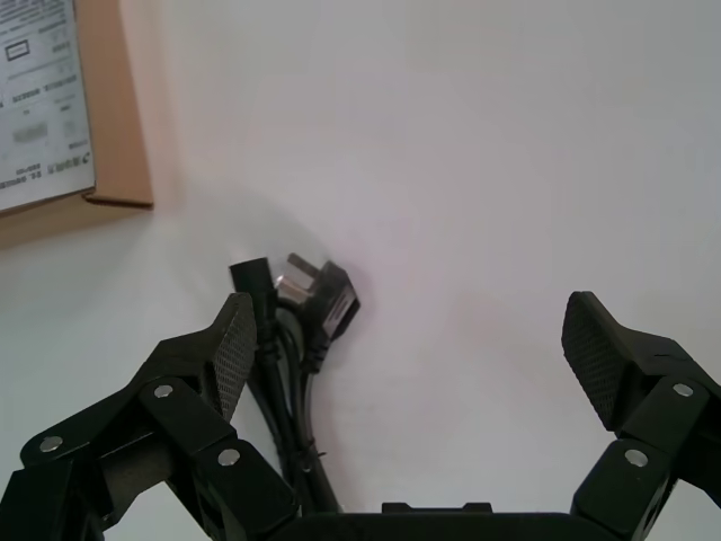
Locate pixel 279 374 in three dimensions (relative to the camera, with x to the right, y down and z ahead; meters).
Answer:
(-0.042, 0.056, 0.262)

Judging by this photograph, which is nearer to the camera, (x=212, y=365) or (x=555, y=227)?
(x=212, y=365)

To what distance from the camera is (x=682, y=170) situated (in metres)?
0.245

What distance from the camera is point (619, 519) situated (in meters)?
0.070

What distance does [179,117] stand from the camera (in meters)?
0.324

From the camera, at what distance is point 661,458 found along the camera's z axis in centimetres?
8.1

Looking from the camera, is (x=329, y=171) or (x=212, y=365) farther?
(x=329, y=171)

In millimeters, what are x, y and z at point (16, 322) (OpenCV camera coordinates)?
(-250, 38, 364)

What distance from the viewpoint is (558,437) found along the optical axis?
26.2 cm

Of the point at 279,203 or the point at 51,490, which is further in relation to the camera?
the point at 279,203

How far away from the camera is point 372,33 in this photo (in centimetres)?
28.8

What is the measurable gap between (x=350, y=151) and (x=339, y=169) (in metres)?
0.013

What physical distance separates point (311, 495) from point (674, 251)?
0.752ft

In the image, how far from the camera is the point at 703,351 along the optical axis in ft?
0.797

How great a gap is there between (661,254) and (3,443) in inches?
18.37

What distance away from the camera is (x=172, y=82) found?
0.325 meters

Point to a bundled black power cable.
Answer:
[291,327]

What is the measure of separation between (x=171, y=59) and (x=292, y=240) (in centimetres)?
14.6
